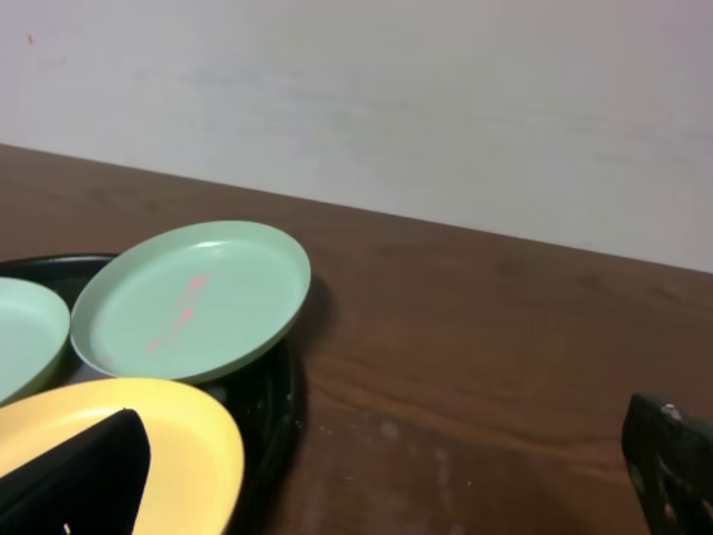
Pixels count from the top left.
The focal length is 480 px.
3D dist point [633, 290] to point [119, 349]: 49.8 cm
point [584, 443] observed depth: 32.1 cm
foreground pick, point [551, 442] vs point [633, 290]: point [551, 442]
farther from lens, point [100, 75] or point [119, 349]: point [100, 75]
